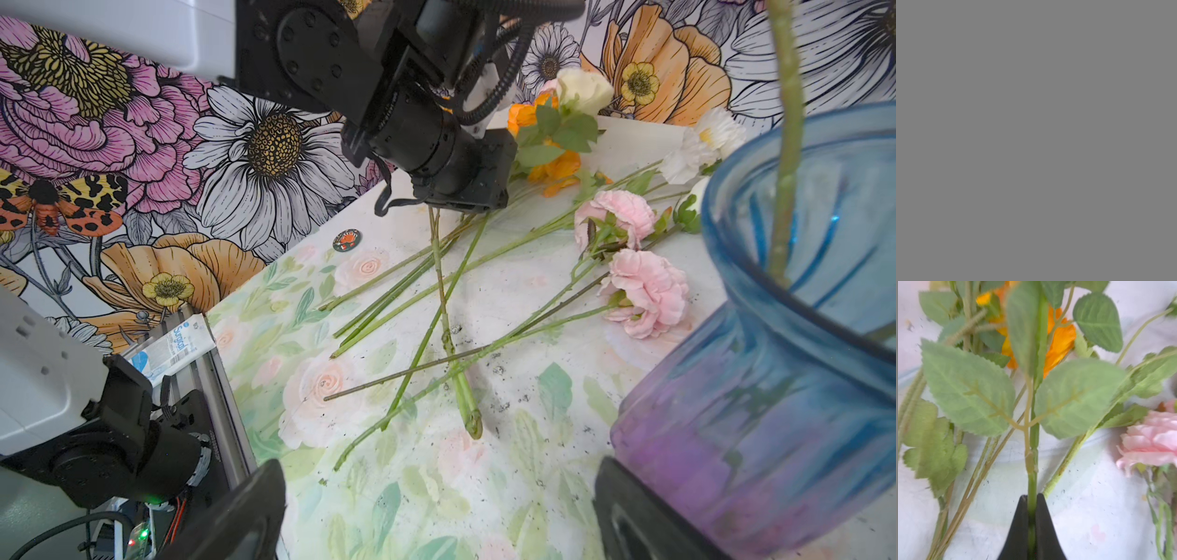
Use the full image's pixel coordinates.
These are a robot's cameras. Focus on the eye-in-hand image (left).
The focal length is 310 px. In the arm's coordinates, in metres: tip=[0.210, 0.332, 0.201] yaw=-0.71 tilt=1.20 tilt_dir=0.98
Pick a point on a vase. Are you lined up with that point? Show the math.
Vase: at (776, 412)
Where the gripper would land if it went straight down: (509, 543)
Gap right in the picture ≈ 0.111 m
Gap up in the picture ≈ 0.018 m
Picture right, in the arm's axes = (cos(yaw), sin(yaw)) = (cos(-0.71), sin(-0.71)) = (0.758, -0.652)
Picture up, in the arm's axes = (-sin(yaw), cos(yaw)) = (0.652, 0.758)
Move = gap right · picture right + gap up · picture up = 0.111 · (0.758, -0.652) + 0.018 · (0.652, 0.758) = (0.096, -0.059) m
Goal = tip + move = (0.210, 0.332) + (0.096, -0.059) = (0.306, 0.273) m
Distance to move = √(0.096² + (-0.059)²) = 0.113 m
Lined up (within 0.02 m)? 0.113 ≥ 0.02, so no
